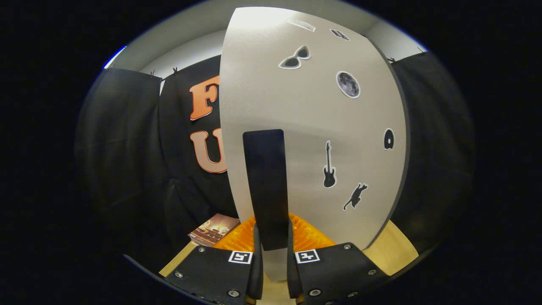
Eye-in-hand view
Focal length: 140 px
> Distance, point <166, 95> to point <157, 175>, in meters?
~0.765 m.
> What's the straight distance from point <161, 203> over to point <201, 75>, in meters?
~1.097 m.
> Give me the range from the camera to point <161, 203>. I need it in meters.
~0.720 m.
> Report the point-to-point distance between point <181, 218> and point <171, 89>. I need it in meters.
~1.217 m.
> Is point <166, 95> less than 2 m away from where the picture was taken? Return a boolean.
True
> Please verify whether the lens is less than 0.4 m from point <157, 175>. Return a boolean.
False
